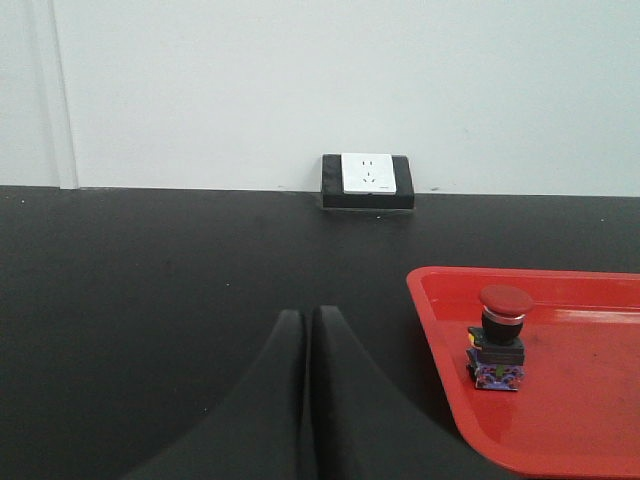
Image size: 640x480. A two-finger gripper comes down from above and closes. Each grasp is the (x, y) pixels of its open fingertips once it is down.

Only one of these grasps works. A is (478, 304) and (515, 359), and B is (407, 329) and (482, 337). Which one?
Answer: A

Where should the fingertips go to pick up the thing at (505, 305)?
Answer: [[469, 308], [538, 354]]

